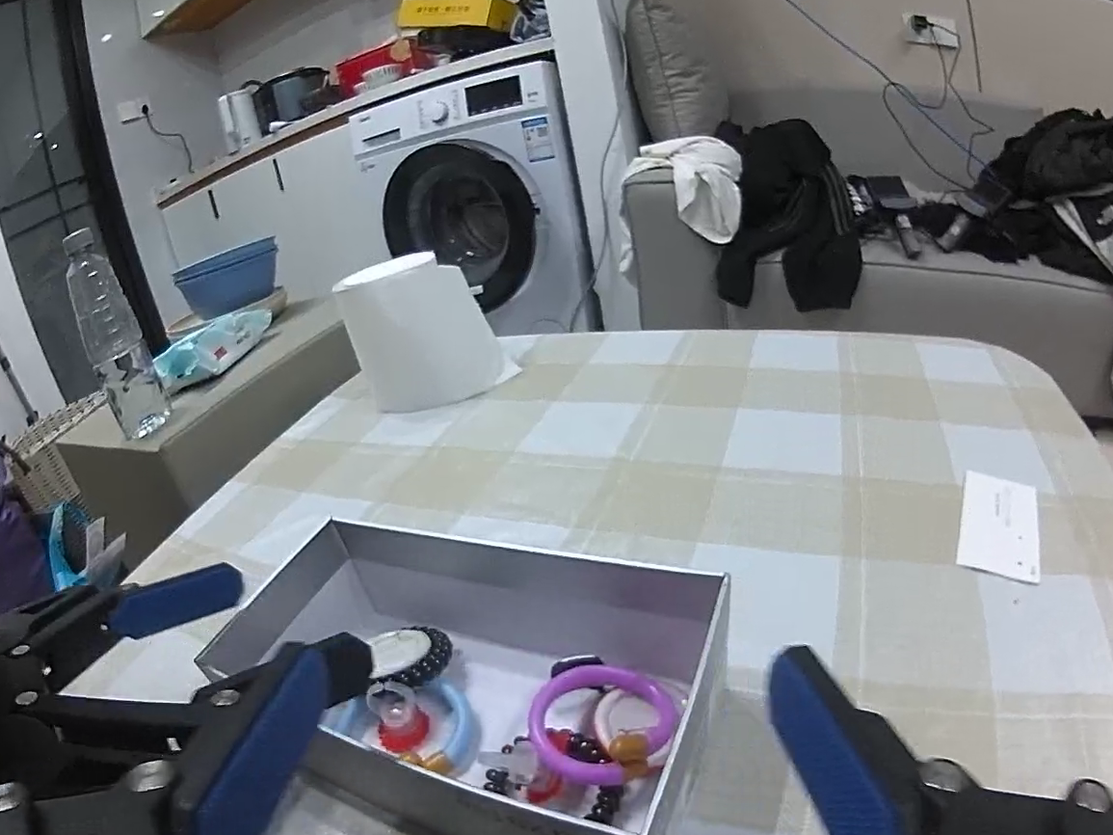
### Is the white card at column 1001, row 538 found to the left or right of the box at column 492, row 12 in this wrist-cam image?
right

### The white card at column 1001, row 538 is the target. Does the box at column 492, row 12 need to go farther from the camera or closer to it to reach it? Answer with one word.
closer

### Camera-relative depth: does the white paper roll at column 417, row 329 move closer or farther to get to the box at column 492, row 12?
farther

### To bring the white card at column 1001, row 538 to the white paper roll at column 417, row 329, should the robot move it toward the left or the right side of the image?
left

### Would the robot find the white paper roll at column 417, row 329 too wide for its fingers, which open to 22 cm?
no

